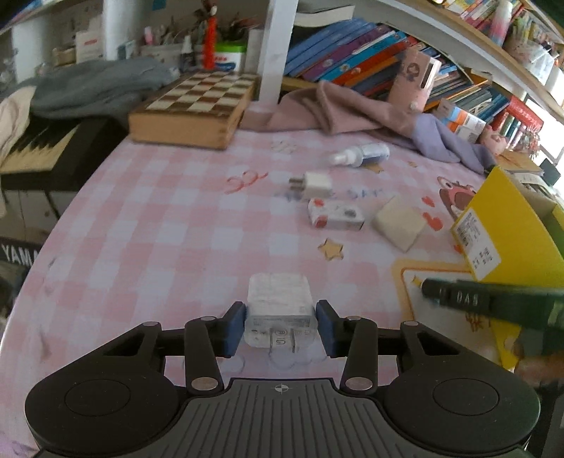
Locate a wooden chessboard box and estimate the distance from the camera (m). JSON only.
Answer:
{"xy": [197, 109], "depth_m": 0.300}

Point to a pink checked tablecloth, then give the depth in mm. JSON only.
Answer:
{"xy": [158, 229], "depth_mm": 228}

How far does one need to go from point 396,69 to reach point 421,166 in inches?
9.98

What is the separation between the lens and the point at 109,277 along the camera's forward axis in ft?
0.611

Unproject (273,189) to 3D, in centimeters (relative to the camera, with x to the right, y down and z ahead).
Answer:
(-1.1, -6.2, 29.4)

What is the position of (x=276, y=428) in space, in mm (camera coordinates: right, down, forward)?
(-1, 39, 46)

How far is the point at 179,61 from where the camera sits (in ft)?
1.644

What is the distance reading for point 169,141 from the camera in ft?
1.022

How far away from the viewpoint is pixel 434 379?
0.182 ft

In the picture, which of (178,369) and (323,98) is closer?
(178,369)

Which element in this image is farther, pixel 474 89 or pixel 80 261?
pixel 474 89

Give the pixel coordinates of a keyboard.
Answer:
(38,155)

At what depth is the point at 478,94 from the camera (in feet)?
1.533

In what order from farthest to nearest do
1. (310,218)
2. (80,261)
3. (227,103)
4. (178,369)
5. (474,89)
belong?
1. (474,89)
2. (227,103)
3. (310,218)
4. (80,261)
5. (178,369)

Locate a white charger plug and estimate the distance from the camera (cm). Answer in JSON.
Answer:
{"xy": [278, 310], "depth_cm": 13.1}

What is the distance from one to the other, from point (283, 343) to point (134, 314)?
4.72 inches

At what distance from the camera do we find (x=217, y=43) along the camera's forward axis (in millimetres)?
450

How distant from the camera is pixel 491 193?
0.788ft

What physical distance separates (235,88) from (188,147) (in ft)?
0.489

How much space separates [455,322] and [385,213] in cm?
13.9

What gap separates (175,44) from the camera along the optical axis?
472mm
